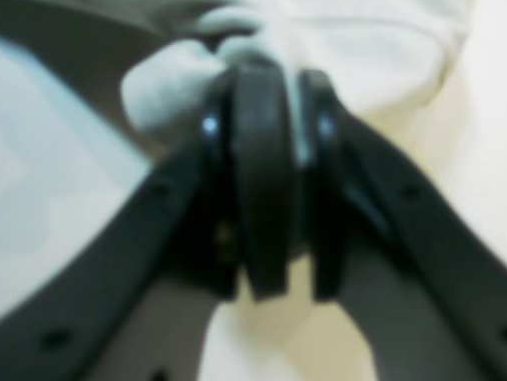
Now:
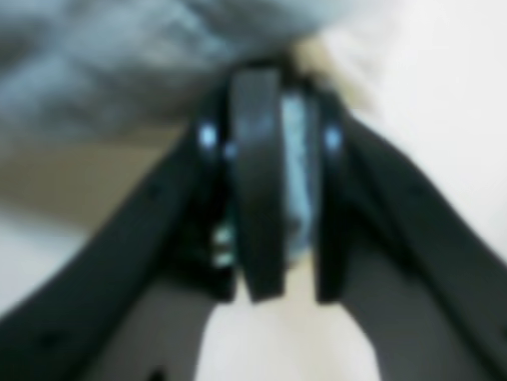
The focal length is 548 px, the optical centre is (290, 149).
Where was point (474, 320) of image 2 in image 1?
on the gripper
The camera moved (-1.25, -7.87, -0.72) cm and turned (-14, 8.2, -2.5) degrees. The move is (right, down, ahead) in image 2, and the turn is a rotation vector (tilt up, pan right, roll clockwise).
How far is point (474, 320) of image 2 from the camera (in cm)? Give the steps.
In image 1: it moves with the camera, so can't triangulate
Depth ~ 5.8 cm
